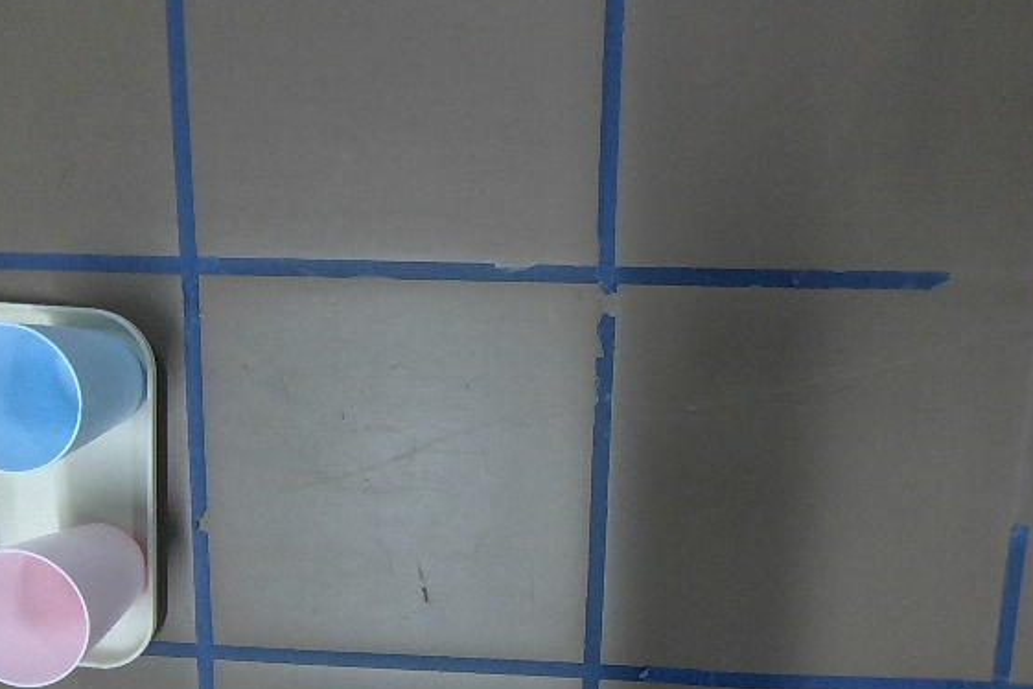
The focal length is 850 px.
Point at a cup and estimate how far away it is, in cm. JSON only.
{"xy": [34, 603], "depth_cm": 49.7}
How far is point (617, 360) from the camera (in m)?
0.486
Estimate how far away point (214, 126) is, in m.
0.477
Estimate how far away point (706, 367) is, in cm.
48.4
